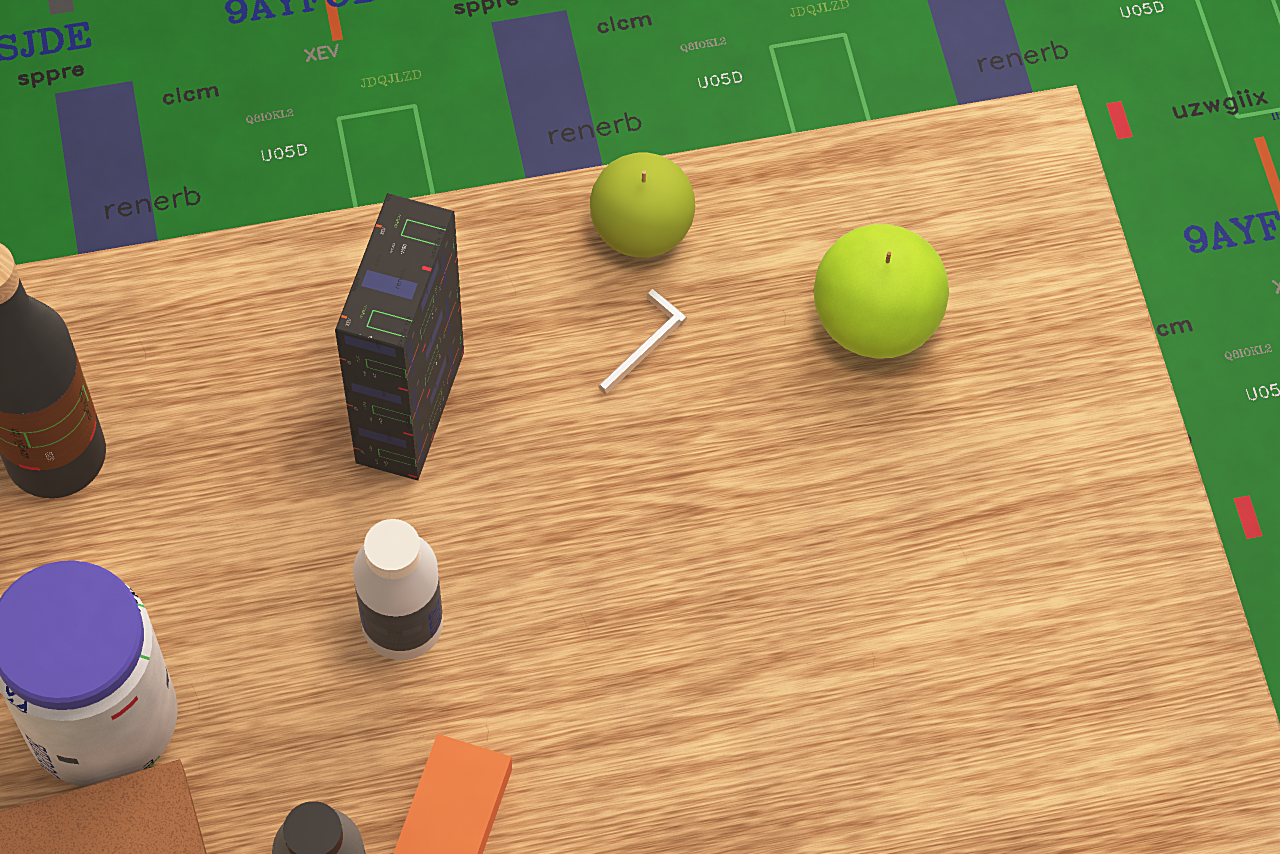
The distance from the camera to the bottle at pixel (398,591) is 5 feet.
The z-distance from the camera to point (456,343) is 6 feet.
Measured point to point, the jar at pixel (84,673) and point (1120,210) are 4 feet apart.
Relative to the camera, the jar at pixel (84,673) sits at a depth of 5 feet.
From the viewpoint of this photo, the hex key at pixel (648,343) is 6 feet away.
